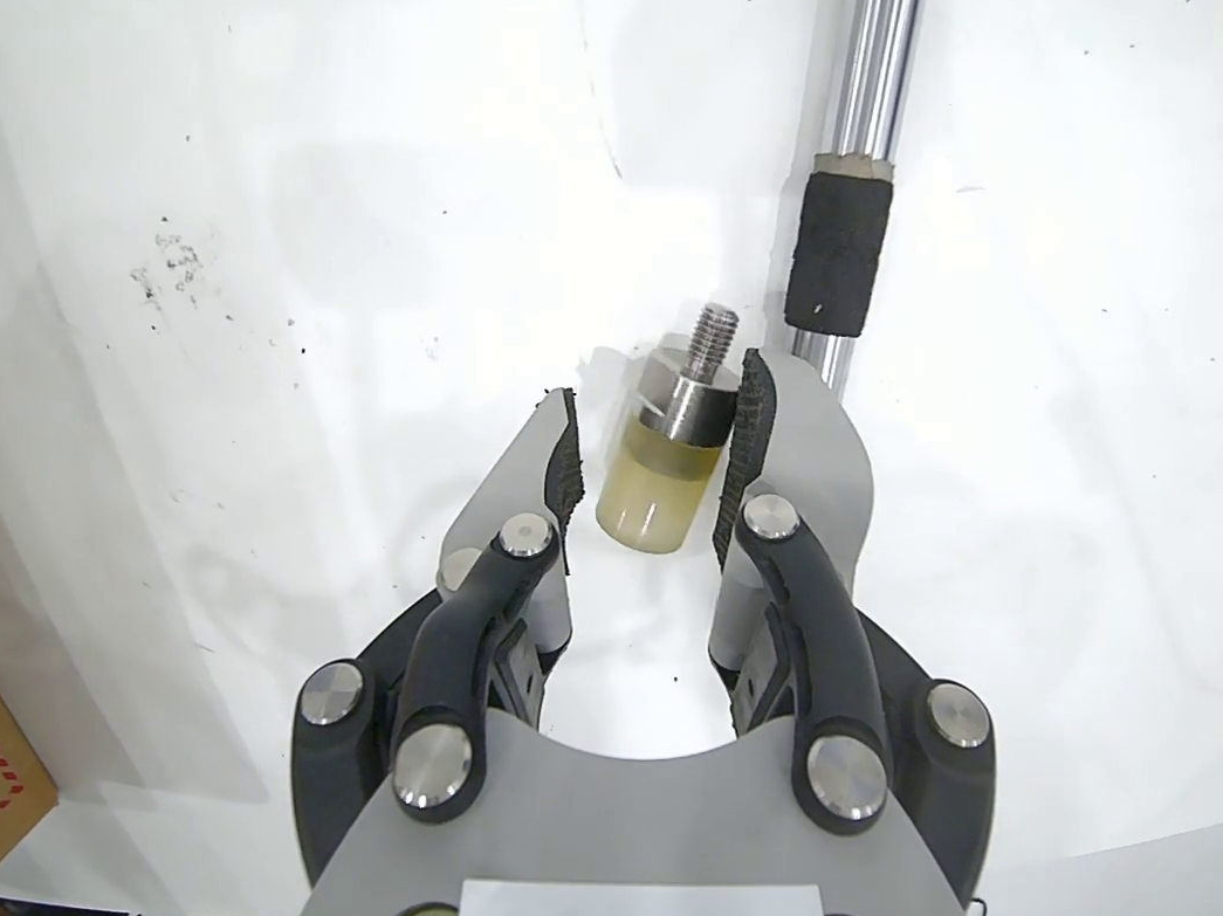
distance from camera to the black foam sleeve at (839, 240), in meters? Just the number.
0.116
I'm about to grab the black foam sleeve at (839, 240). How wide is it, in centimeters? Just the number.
1.8
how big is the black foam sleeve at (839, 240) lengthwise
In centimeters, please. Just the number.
3.3
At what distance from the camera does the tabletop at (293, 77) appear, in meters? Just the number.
0.131
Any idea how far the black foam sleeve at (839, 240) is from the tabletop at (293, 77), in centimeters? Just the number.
13.3
